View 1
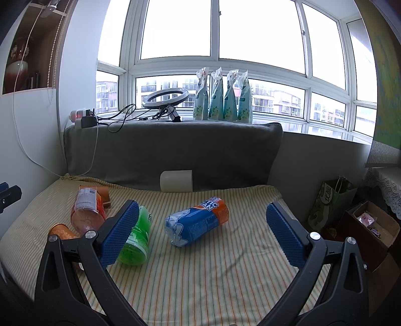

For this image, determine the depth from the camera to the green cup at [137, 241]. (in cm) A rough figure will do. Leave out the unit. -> 21
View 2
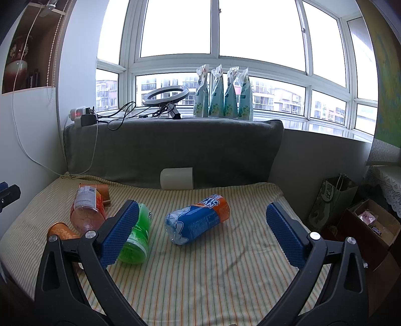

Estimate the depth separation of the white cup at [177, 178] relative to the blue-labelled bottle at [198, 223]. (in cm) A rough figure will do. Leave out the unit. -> 19
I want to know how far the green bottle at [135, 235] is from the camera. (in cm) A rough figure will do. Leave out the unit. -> 22
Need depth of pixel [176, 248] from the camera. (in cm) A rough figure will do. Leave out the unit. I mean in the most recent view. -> 26
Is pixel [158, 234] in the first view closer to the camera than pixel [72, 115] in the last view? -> yes
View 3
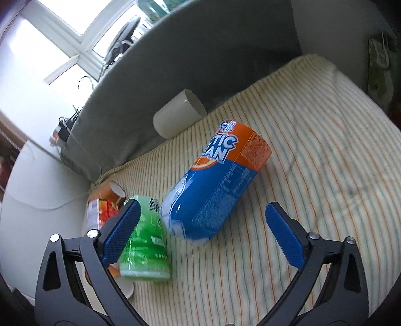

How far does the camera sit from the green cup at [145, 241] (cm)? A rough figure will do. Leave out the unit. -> 16
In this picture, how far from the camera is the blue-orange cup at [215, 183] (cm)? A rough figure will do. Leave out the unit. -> 13
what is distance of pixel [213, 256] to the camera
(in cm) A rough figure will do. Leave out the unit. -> 15
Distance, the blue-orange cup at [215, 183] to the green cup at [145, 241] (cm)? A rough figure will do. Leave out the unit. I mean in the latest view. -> 12
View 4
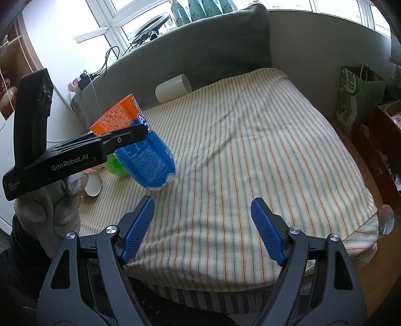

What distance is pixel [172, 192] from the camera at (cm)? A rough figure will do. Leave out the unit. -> 21
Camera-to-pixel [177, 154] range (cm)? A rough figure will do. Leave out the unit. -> 27
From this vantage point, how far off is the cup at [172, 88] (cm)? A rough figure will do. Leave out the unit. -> 41
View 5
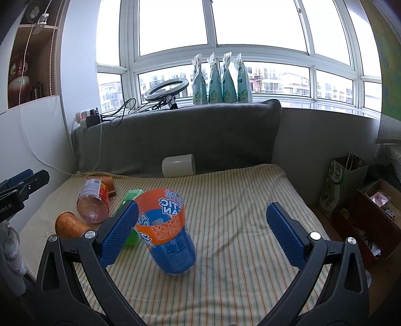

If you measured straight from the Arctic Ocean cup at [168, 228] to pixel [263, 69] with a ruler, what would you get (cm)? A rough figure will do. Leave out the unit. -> 133
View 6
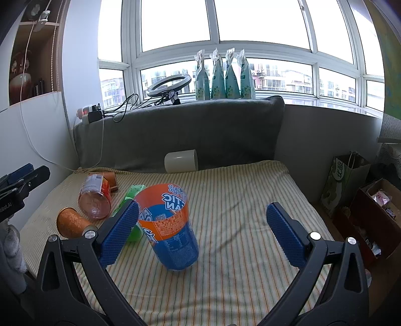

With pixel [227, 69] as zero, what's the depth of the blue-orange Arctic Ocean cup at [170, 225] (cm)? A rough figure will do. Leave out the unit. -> -41
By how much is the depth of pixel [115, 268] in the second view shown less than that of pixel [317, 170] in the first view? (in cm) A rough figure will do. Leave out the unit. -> 32
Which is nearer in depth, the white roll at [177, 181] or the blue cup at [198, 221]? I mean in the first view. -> blue cup
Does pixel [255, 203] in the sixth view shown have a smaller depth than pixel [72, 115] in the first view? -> yes
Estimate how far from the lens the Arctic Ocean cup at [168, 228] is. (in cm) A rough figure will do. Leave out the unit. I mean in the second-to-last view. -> 15
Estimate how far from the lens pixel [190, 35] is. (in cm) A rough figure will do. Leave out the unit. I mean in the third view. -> 21
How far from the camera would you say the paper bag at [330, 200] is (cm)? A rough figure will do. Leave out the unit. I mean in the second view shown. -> 46
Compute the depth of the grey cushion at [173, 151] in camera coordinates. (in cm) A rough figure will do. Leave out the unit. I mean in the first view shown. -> 48
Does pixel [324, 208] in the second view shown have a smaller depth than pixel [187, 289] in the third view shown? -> no
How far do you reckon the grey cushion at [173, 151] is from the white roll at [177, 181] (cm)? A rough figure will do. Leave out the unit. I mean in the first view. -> 10
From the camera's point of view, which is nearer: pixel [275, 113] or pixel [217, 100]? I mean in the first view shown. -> pixel [217, 100]
